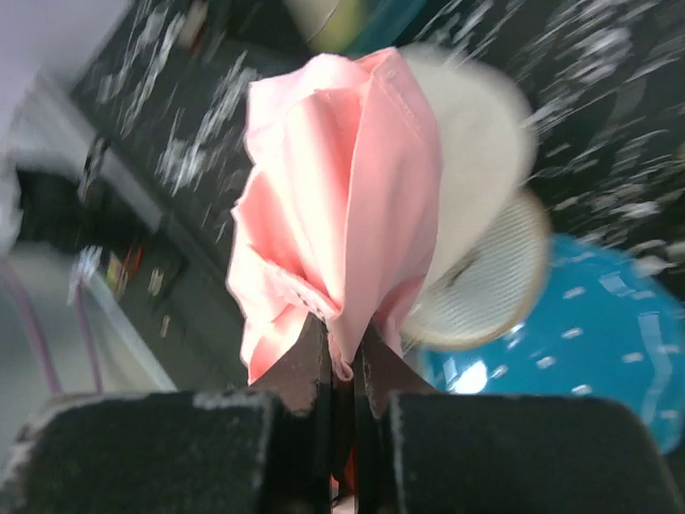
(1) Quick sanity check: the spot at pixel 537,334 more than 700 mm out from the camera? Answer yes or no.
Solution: no
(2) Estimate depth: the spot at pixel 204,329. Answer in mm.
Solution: That's 470 mm.
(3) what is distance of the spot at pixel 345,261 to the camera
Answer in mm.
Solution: The camera is 100 mm from the spot at pixel 345,261.
